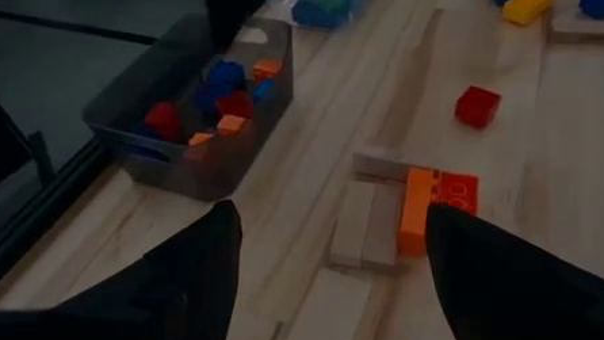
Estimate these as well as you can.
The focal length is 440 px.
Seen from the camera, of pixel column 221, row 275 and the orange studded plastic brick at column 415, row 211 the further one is the orange studded plastic brick at column 415, row 211.
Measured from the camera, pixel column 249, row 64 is 51 cm away.
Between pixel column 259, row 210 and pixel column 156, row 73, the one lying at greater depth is pixel column 156, row 73.
